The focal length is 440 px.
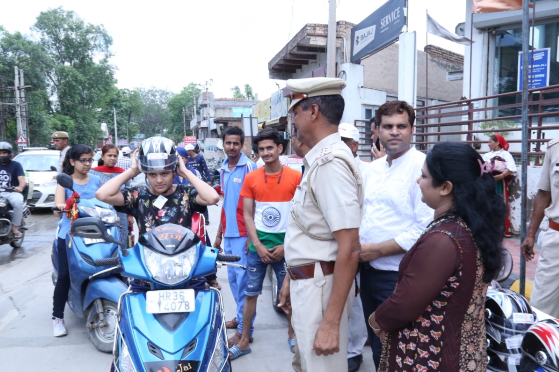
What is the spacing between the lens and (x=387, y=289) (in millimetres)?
2613

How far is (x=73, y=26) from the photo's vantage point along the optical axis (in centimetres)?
4172

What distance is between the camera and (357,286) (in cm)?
331

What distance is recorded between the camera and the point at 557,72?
9.42 metres

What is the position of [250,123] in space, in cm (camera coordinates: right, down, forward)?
(-86, -188, 1325)

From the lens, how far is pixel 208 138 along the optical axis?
42798 mm

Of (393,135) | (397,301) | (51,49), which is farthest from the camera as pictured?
(51,49)

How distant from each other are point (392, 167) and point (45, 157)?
1315 cm

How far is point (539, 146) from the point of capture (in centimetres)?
728

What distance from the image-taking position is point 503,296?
2344 millimetres

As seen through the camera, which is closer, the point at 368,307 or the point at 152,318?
the point at 152,318

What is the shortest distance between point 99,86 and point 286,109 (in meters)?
29.3

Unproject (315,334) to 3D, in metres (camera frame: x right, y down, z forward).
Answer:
(0.17, 0.69, 2.03)

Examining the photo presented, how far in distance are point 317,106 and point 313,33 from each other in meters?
15.2

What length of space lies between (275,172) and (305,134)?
5.71 ft

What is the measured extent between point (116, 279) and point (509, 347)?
10.5 feet

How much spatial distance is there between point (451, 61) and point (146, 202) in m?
19.2

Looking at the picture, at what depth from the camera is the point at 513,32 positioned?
10.4m

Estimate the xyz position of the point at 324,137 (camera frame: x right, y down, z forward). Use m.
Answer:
(0.22, -0.24, 2.16)

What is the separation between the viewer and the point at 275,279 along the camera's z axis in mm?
4543

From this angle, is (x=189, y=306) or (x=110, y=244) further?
(x=110, y=244)

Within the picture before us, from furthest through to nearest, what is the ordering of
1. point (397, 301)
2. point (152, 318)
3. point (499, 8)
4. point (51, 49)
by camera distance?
point (51, 49)
point (499, 8)
point (152, 318)
point (397, 301)

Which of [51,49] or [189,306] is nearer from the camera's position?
[189,306]
